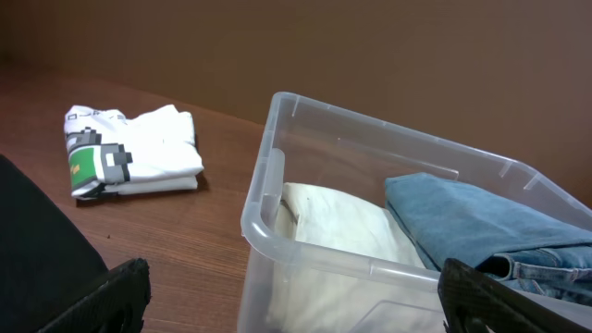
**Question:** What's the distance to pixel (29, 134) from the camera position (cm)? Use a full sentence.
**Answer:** From the viewpoint of this photo, pixel (29, 134) is 37.7 centimeters away.

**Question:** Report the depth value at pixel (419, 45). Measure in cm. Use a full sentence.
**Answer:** As far as I can tell, pixel (419, 45) is 52.2 centimeters from the camera.

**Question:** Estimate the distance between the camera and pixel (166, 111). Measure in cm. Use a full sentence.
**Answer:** The distance between the camera and pixel (166, 111) comes out to 46.4 centimeters.

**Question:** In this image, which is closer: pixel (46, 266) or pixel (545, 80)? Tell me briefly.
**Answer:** Depth-wise, of pixel (46, 266) and pixel (545, 80), the nearer is pixel (46, 266).

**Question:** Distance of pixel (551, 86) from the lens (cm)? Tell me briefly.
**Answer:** Pixel (551, 86) sits 55.1 centimeters from the camera.

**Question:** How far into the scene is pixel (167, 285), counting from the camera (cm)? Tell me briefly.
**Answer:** The camera depth at pixel (167, 285) is 26.0 centimeters.

